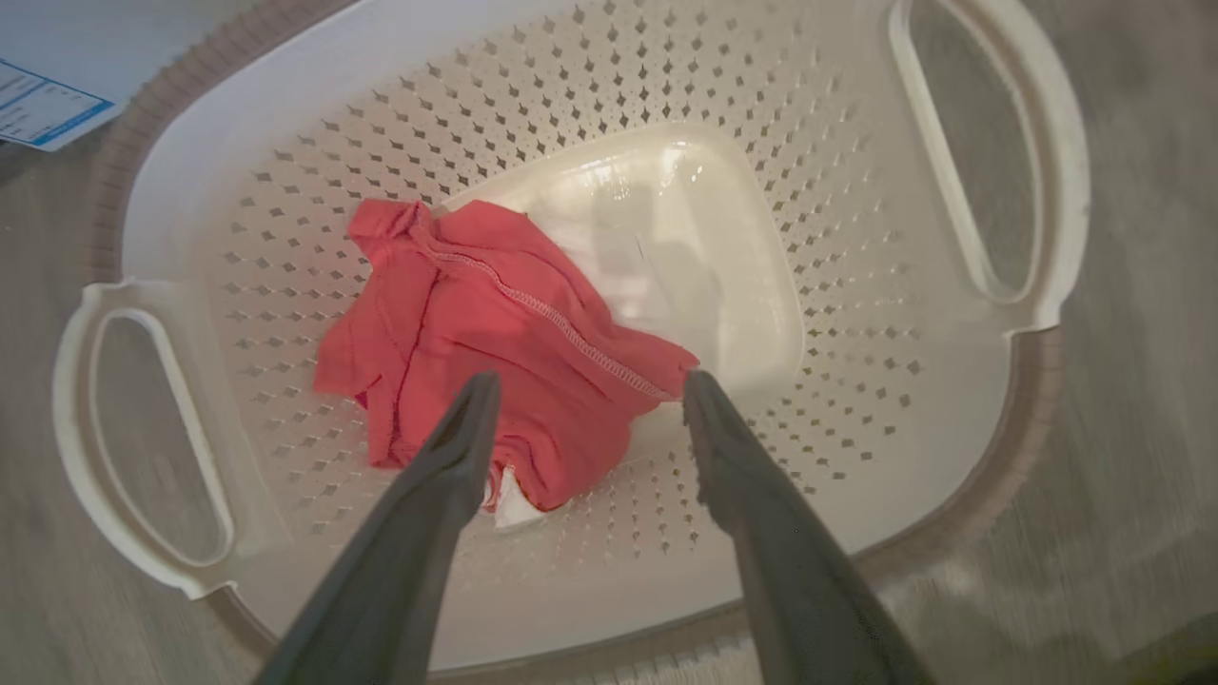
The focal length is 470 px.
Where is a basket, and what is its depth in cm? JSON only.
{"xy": [952, 399], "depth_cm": 15.6}
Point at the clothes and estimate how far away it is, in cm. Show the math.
Location: (477, 334)
Opposite edges: (350, 222), (600, 479)
Span in pixels = sqrt((600 - 350)^2 + (479 - 222)^2) = 359 px
True span: about 20.2 cm
Distance from the camera = focal length * true span / span in pixels = 470 * 20.2 / 359 = 26.4 cm
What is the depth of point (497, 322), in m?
0.268
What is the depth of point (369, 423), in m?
0.264
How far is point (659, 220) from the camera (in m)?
0.301
